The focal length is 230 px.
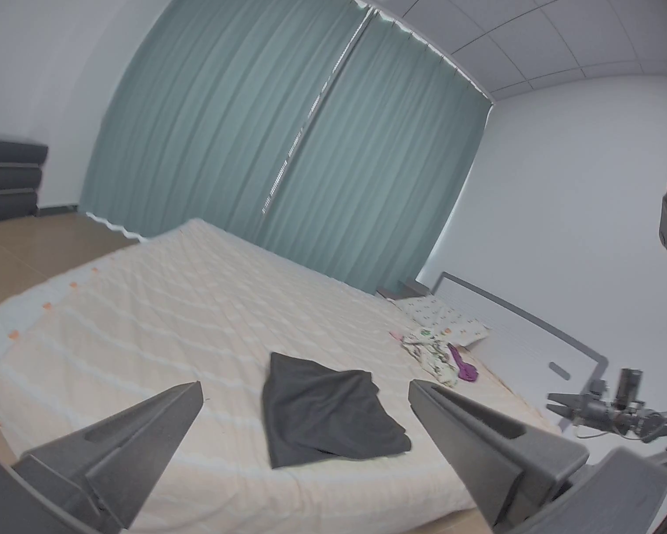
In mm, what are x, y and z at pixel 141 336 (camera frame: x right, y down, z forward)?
(-335, 121, 305)

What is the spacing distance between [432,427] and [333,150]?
6.480 ft

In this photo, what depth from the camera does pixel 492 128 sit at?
198.4 cm

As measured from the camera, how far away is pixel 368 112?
68.93 inches

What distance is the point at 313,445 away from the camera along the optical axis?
0.960 feet

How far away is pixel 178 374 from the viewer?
28.9 centimetres

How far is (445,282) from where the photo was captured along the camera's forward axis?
1908 millimetres

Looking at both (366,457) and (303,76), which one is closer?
(366,457)

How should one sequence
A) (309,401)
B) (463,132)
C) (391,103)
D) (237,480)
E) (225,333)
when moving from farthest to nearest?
1. (463,132)
2. (391,103)
3. (225,333)
4. (309,401)
5. (237,480)

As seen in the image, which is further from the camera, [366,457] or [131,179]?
[131,179]

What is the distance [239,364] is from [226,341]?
0.068 m

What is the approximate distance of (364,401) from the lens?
456mm

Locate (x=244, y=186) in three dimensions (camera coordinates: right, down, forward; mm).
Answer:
(-693, -651, 1670)

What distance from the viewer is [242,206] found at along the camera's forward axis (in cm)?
171.1

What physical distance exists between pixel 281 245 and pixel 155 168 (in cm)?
125.8

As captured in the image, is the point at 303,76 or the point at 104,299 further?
the point at 303,76

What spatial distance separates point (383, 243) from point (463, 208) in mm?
884

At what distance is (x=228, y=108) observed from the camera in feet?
4.777

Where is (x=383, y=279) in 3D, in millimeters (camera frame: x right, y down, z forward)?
(498, 119, 2235)

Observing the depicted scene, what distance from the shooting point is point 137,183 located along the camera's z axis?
1407mm

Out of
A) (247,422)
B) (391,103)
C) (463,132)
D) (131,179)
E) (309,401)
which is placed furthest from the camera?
(463,132)

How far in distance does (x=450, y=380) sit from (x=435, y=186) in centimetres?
187.2

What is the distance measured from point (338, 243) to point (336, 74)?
1465 mm
